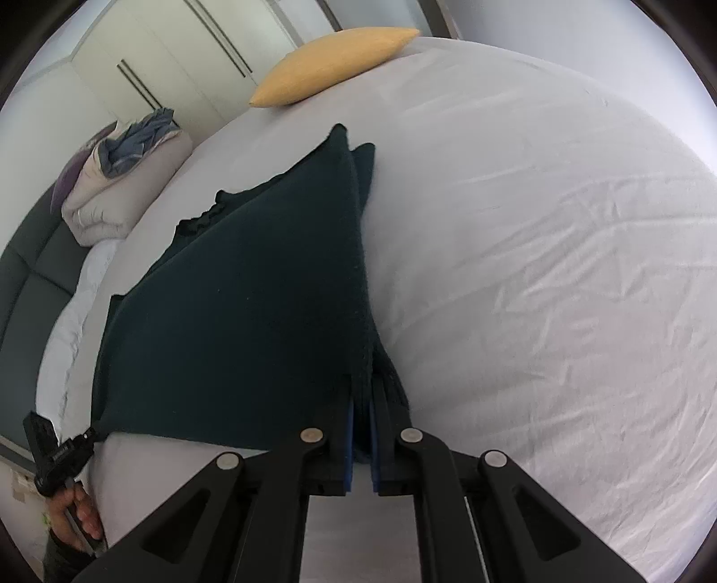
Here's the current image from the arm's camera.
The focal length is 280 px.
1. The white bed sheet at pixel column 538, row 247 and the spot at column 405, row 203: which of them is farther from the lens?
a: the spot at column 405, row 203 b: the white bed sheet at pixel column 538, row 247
a: the spot at column 405, row 203
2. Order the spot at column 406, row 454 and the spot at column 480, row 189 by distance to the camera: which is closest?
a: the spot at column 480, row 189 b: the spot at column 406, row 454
b: the spot at column 406, row 454
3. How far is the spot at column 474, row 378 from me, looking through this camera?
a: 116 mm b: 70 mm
a: 116 mm
